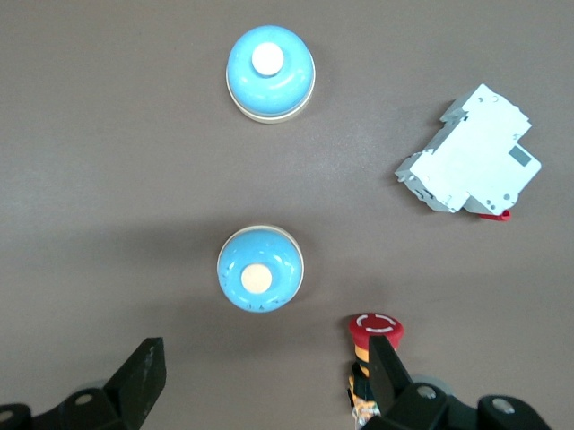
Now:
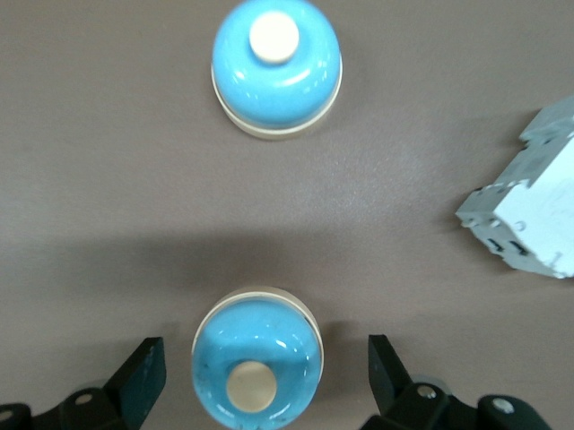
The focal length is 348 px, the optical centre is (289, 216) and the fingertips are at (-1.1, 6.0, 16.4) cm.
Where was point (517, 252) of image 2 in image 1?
[429, 197]
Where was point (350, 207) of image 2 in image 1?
[322, 169]
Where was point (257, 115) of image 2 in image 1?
[258, 107]
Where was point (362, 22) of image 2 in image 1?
[330, 38]
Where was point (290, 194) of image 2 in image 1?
[281, 161]
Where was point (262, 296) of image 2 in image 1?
[262, 228]
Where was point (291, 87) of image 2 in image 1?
[280, 88]
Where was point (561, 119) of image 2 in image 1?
[458, 108]
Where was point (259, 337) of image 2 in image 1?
[261, 252]
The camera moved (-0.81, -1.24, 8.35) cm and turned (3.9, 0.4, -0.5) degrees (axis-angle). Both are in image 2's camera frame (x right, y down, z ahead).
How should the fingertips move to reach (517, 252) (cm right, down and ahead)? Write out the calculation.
In image 1: (429, 197)
Lens distortion: small
Without the rotation = (429, 197) rotated by (-3.9, -0.4, 0.5) degrees = (426, 222)
Disparity in x = 426 − 517 = -91 px
Pixels from centre = 426 − 289 = 137 px
Depth = (focal length × move right − pixels from centre × move ahead) ÷ disparity = (348 × (-0.81) − 137 × 8.35) ÷ (-91) = (-281.88 − 1143.95) ÷ (-91) = -1425.83 ÷ (-91) = 15.7 cm
Right of the camera = (x − centre x) × depth ÷ focal length = (517 − 289) × 15.7 ÷ 348 = 10.3 cm
Down from the camera = (y − centre y) × depth ÷ focal length = (252 − 216) × 15.7 ÷ 348 = 1.6 cm
From the fingertips = (right, down, depth) − fingertips = (10.3, 1.6, 15.7) − (-1.1, 6.0, 16.4) = (11.4, -4.4, -0.7) cm
If I closed now, would that point be between the fingertips? no
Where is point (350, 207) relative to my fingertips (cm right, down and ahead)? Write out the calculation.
In image 1: (322, 169)
Lens distortion: small
Without the rotation = (322, 169) rotated by (-3.9, -0.4, 0.5) degrees = (320, 193)
Disparity in x = 320 − 350 = -30 px
Pixels from centre = 320 − 289 = 31 px
Depth = (focal length × move right − pixels from centre × move ahead) ÷ disparity = (348 × (-0.81) − 31 × 8.35) ÷ (-30) = (-281.88 − 258.85) ÷ (-30) = -540.73 ÷ (-30) = 18.0 cm
Right of the camera = (x − centre x) × depth ÷ focal length = (350 − 289) × 18.0 ÷ 348 = 3.2 cm
Down from the camera = (y − centre y) × depth ÷ focal length = (207 − 216) × 18.0 ÷ 348 = -0.5 cm
From the fingertips = (right, down, depth) − fingertips = (3.2, -0.5, 18.0) − (-1.1, 6.0, 16.4) = (4.3, -6.5, 1.6) cm
If I closed now, would that point be between the fingertips? no
